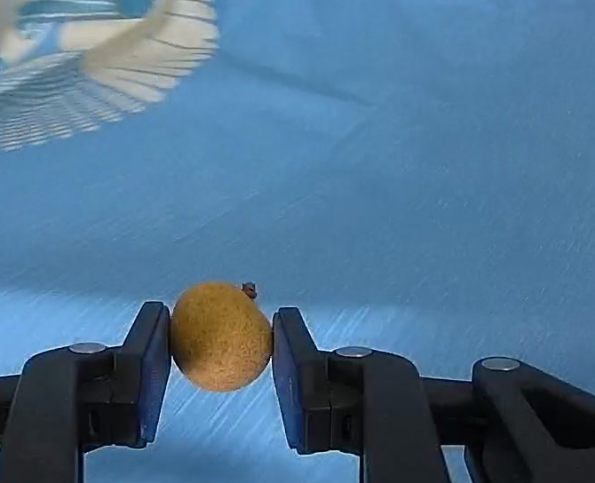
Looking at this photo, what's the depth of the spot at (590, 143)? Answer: 12.2 in or so.
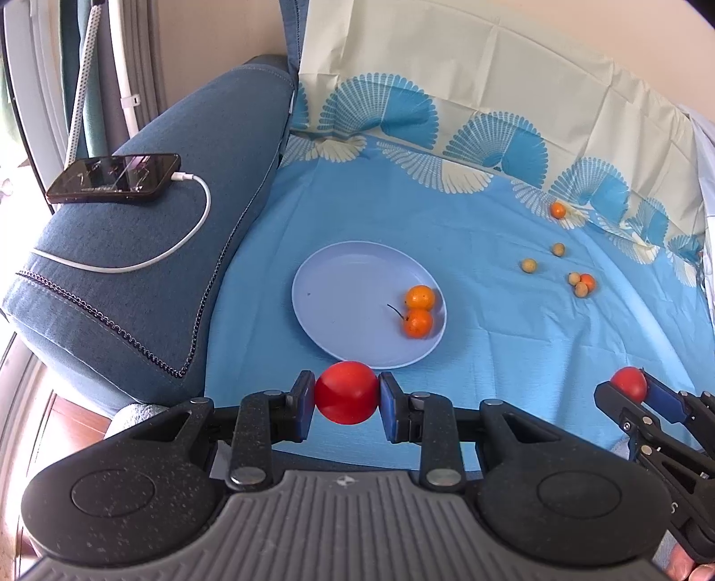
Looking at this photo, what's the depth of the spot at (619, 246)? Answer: 24.7 in or so.
